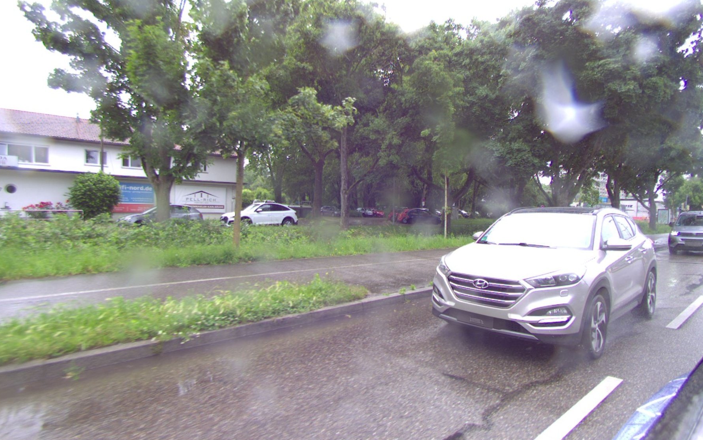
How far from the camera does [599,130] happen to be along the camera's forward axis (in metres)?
20.3

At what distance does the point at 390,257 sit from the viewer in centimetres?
1134

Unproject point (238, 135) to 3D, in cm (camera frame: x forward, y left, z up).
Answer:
(911, 267, 192)

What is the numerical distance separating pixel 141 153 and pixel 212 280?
10.6 m

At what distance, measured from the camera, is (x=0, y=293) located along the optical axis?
5.74 meters

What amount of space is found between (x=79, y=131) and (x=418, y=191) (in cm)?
5527

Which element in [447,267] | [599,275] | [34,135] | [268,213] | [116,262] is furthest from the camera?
[34,135]

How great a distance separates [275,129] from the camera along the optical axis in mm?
8256

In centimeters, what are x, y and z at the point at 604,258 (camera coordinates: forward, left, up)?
(456, -287, -42)

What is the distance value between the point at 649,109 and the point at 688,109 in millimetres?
1667

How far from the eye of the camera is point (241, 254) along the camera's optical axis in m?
9.75

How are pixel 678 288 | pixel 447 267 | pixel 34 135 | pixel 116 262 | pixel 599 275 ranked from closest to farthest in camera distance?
1. pixel 599 275
2. pixel 447 267
3. pixel 116 262
4. pixel 678 288
5. pixel 34 135

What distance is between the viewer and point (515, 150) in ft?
66.3

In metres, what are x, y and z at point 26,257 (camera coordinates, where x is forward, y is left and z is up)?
(8.17, 7.03, -0.79)

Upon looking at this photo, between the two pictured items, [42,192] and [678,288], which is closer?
[678,288]

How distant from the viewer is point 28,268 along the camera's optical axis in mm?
6875

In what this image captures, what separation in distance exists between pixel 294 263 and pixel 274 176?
148 feet

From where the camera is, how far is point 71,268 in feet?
23.9

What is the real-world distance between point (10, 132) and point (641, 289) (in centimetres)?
3796

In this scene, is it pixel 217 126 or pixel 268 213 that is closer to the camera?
pixel 217 126

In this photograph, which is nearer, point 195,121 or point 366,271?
point 195,121

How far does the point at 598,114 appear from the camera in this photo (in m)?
18.6

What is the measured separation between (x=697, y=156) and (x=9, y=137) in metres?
54.5
